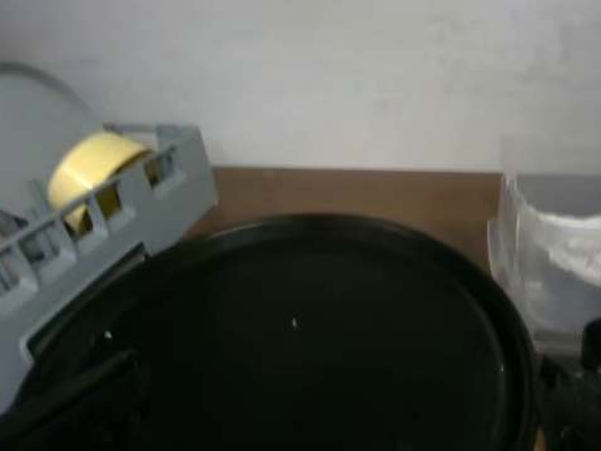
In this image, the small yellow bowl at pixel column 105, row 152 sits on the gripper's left.
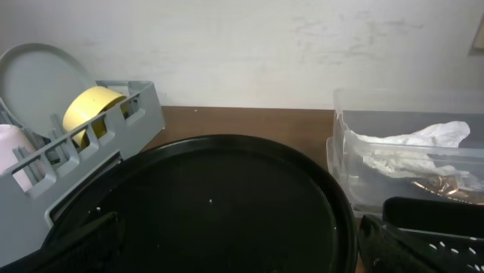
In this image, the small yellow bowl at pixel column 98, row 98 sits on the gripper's left.
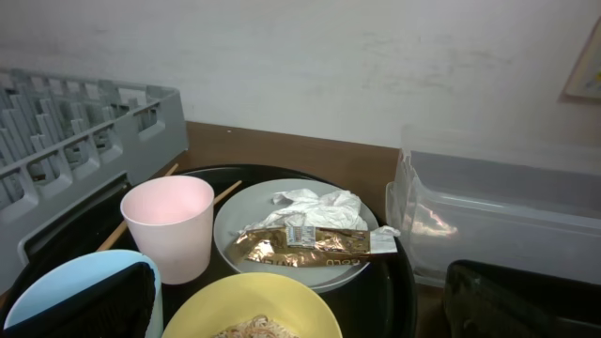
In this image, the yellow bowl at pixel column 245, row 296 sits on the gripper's left.
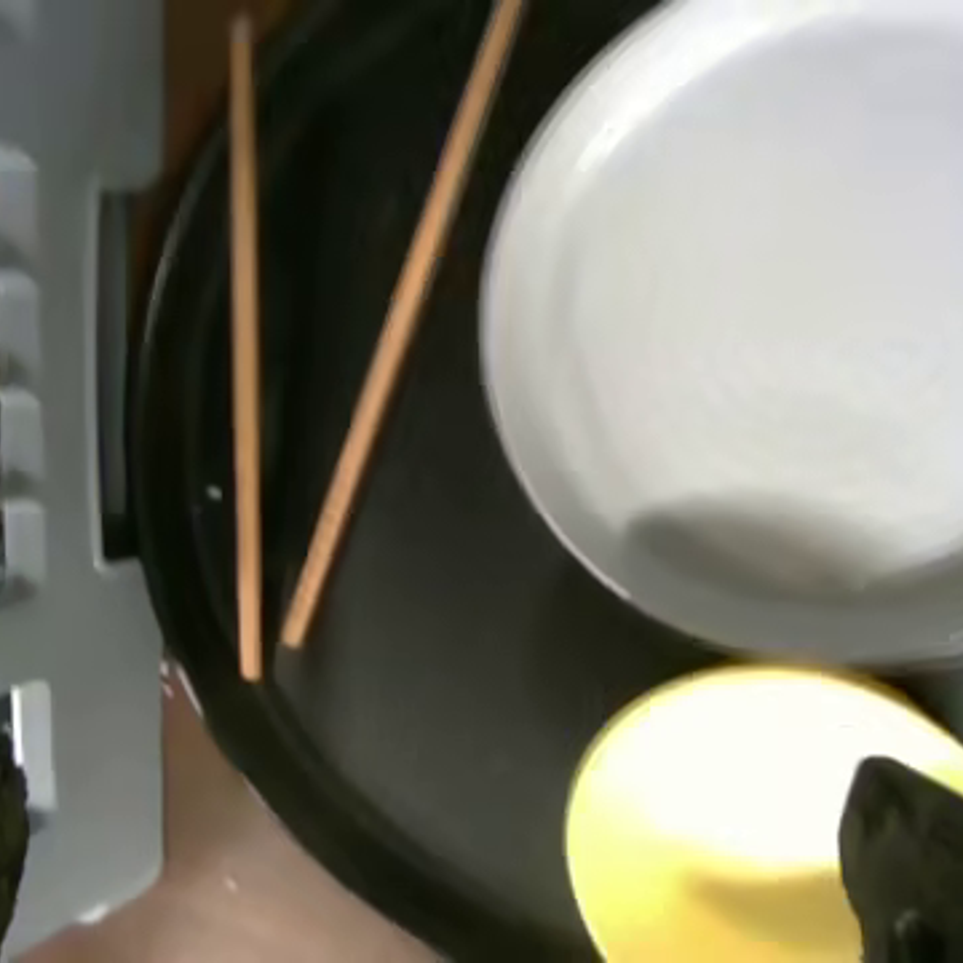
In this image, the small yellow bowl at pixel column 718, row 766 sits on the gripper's right.
